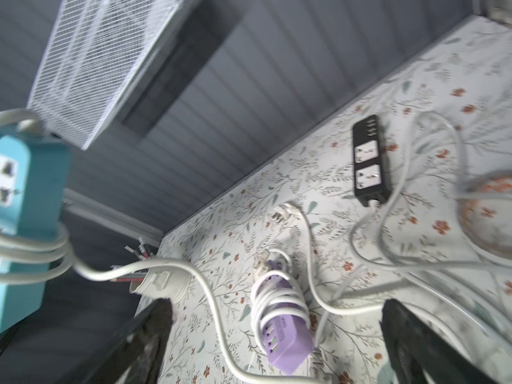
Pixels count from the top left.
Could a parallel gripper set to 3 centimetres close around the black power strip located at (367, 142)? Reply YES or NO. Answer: NO
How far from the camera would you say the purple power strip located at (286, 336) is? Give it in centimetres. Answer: 25.5 centimetres
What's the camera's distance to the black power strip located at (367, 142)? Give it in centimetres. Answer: 36.9 centimetres
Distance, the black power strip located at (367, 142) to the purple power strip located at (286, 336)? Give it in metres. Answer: 0.299 metres
